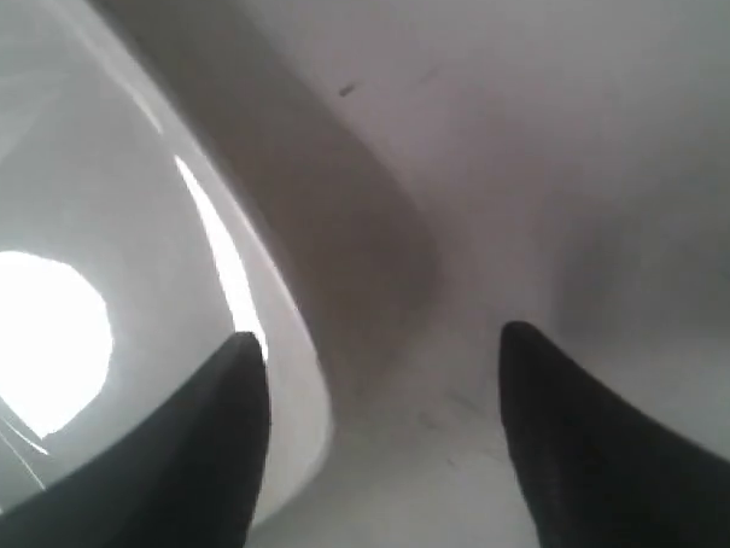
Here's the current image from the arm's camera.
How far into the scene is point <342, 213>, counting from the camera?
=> Around 15.9 centimetres.
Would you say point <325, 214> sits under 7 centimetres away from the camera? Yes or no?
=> No
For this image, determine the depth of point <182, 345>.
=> Somewhere near 21.0 centimetres.
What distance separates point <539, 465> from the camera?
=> That's 8.4 centimetres.
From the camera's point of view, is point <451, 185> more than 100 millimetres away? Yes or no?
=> Yes
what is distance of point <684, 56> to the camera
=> I'd estimate 11.4 centimetres.
